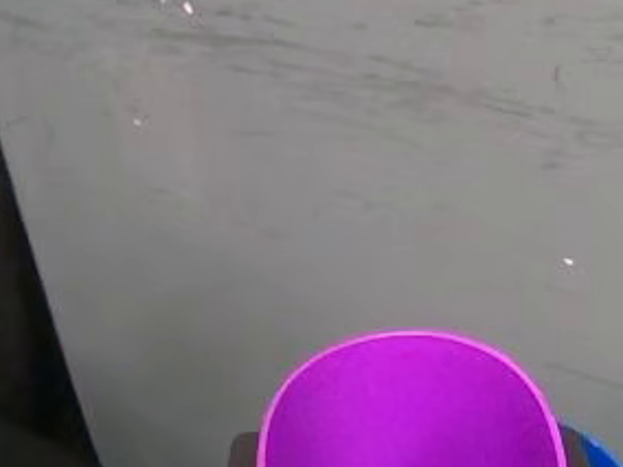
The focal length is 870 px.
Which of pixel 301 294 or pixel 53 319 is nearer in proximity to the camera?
pixel 301 294

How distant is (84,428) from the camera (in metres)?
1.129

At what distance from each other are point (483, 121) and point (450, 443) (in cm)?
41.8

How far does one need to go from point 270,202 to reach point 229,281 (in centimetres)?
11.6

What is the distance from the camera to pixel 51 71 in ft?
2.690

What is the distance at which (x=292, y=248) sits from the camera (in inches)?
28.74

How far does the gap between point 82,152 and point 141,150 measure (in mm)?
90

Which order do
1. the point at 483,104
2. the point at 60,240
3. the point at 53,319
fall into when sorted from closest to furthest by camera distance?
1. the point at 483,104
2. the point at 60,240
3. the point at 53,319

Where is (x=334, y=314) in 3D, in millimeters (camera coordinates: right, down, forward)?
(20, 68, 738)

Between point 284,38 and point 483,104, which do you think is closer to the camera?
point 483,104

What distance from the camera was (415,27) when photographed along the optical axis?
0.560 m

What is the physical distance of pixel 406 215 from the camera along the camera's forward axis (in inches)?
25.10

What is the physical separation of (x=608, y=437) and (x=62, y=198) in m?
0.585

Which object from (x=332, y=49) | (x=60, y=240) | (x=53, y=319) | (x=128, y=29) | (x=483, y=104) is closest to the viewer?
(x=483, y=104)

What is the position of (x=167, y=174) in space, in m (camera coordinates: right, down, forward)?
(-0.129, -0.054, 0.785)

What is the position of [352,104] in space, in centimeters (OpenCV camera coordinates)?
(3.0, -9.4, 62.2)

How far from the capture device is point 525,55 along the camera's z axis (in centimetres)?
52.3

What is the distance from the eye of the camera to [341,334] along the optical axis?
0.744 meters

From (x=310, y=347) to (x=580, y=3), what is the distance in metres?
0.405

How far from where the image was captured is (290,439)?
0.162 m

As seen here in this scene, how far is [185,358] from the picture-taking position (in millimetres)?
909

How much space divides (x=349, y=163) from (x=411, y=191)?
54mm

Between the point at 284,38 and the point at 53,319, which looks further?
the point at 53,319
